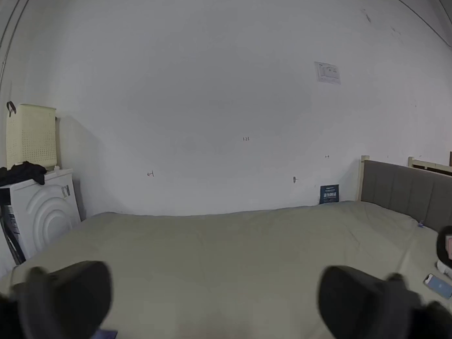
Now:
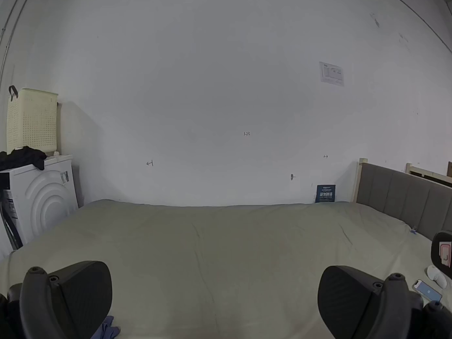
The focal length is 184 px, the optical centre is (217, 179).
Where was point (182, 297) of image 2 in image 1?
[187, 308]
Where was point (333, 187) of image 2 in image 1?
[336, 187]
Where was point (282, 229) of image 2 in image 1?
[287, 233]
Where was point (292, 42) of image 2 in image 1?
[285, 44]
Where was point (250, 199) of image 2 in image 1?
[253, 205]
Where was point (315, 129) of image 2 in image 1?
[315, 129]
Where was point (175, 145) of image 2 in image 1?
[174, 154]
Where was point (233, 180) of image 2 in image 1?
[235, 186]
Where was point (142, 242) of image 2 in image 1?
[145, 253]
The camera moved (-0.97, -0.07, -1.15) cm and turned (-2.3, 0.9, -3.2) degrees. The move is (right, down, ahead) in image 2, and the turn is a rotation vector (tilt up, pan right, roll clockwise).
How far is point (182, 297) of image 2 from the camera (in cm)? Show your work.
Match in image 1: (187, 308)
Lens distortion: too large to triangulate
Depth ≈ 43.9 cm
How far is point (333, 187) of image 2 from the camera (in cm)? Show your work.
Match in image 1: (336, 187)
Lens distortion: too large to triangulate
Depth ≈ 124.1 cm
